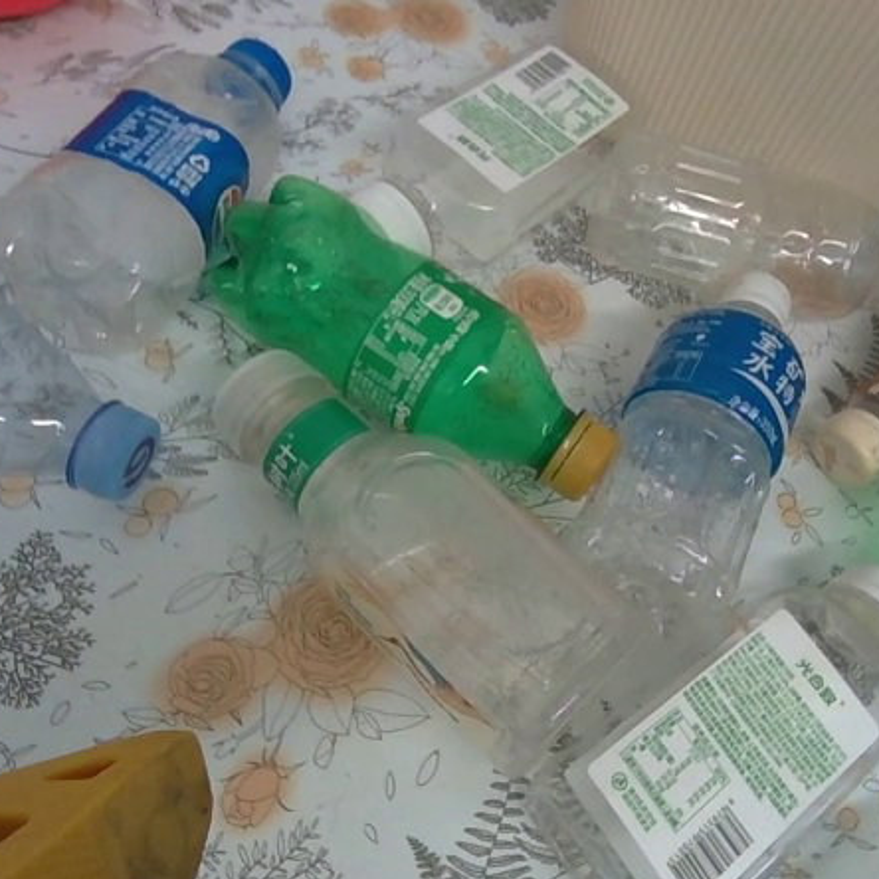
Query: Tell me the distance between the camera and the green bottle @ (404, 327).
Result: In camera coordinates, the green bottle @ (404, 327) has a depth of 26.5 centimetres.
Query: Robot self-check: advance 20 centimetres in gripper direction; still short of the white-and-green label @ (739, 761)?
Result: no
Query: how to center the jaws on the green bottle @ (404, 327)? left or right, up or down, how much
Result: Before approaching the green bottle @ (404, 327), the arm must first move 4.7 centimetres left and 0.4 centimetres up.
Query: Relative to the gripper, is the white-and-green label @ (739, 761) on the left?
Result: no
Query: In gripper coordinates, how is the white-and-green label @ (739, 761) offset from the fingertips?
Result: The fingertips will meet the white-and-green label @ (739, 761) after a gripper-frame move of 6.3 centimetres right, 11.6 centimetres down and 11.5 centimetres forward.
